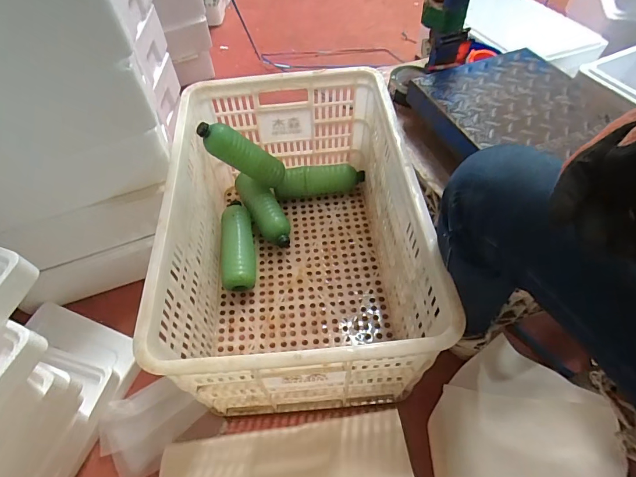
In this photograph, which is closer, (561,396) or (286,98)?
(561,396)

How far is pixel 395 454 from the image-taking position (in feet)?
1.832

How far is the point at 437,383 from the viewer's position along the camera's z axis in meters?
0.701

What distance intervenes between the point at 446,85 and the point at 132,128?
630mm

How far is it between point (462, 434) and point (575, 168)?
54.6cm

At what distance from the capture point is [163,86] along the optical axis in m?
0.945

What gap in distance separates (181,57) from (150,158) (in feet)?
2.392

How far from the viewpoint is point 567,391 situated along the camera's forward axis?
67.6 centimetres

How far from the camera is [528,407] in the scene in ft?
2.217

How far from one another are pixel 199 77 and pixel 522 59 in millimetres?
988

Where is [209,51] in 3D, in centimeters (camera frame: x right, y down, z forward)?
(-35.4, -61.0, 119.9)

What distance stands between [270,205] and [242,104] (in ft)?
0.755

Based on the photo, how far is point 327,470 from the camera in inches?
21.91

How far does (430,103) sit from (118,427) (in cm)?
87.0

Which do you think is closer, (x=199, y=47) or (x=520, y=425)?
(x=520, y=425)

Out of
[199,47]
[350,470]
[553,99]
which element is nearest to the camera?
[350,470]

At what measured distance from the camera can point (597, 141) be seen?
0.993ft

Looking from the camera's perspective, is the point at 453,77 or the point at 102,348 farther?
the point at 453,77

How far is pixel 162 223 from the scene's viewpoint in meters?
0.563

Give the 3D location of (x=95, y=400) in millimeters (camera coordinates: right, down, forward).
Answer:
(-388, 282, 630)

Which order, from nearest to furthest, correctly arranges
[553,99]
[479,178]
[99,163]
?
[479,178] → [99,163] → [553,99]

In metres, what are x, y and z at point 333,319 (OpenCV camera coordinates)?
(0.031, 0.170, 0.793)

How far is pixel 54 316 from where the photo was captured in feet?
2.441
